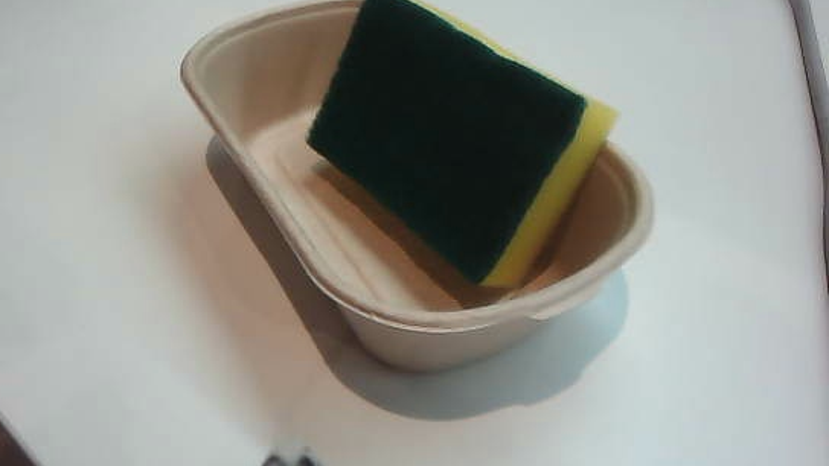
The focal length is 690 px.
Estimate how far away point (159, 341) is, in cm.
23.7
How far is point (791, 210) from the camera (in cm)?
27.7
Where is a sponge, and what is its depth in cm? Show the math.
Location: (460, 137)
Edges: (399, 216), (498, 46)
Span in the image = √((498 − 399)² + (216 − 46)²) = 197 px
True span ≈ 6.9 cm
Depth = focal length × true span ÷ span in the image = 690 × 6.9 ÷ 197 = 24.2 cm
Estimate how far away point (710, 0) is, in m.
0.409
